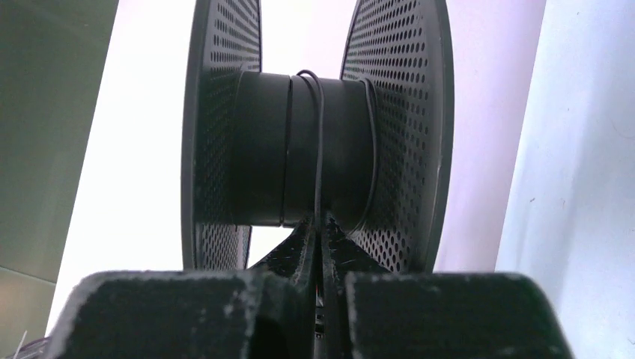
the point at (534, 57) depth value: 0.62 metres
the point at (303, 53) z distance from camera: 0.70 metres
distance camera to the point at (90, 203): 0.75 metres
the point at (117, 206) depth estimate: 0.74 metres
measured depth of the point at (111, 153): 0.75 metres
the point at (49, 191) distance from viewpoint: 1.46 metres
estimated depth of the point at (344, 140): 0.16 metres
